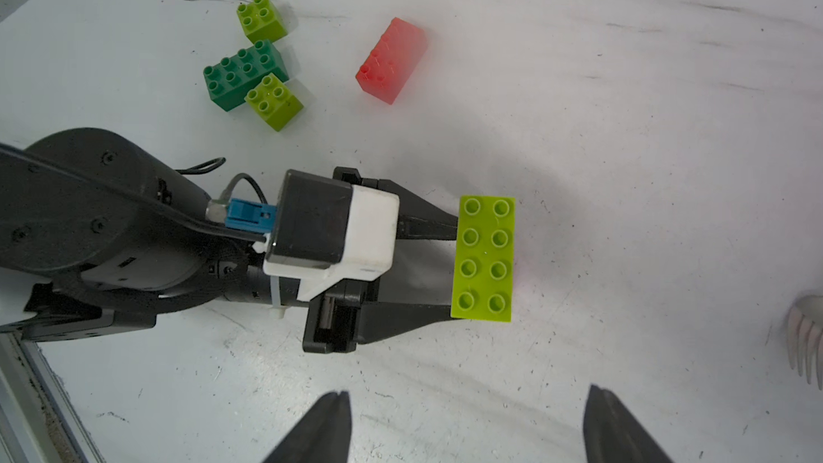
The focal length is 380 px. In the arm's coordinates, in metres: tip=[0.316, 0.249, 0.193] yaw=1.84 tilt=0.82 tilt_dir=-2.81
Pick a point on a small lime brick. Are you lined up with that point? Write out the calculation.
Small lime brick: pixel (274, 102)
Where the gripper would land if lowered straight down: (484, 372)
Gap right in the image ~ -0.175 m
Gap up in the image ~ 0.197 m
Image right, in the arm's axes = (cos(yaw), sin(yaw)) = (cos(1.84), sin(1.84)) = (-0.266, 0.964)
Image up, in the arm's axes = (-sin(yaw), cos(yaw)) = (-0.964, -0.266)
Move = gap right * image right + gap up * image up = -0.175 * (-0.266, 0.964) + 0.197 * (-0.964, -0.266) = (-0.143, -0.221) m
Goal = tip + move = (0.316, 0.249) + (-0.143, -0.221) = (0.173, 0.028) m
Length of the move = sqrt((-0.143)**2 + (-0.221)**2) = 0.263 m
Lined up (within 0.02 m)? 0.263 >= 0.02, so no
